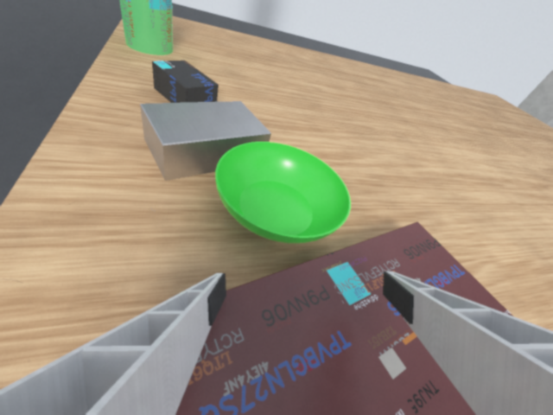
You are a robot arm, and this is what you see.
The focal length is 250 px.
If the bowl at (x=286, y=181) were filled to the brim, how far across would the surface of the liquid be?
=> Roughly 4 inches
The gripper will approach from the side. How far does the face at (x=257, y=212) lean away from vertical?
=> Roughly 90°
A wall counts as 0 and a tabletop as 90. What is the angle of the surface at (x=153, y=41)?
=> Roughly 0°
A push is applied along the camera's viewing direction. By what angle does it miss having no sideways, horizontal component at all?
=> Roughly 46°
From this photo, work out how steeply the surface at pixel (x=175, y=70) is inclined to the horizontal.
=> Roughly 0°
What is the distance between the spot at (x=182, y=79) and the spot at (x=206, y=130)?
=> Roughly 4 inches
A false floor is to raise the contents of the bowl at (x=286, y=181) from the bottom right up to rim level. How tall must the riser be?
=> Roughly 1 inch
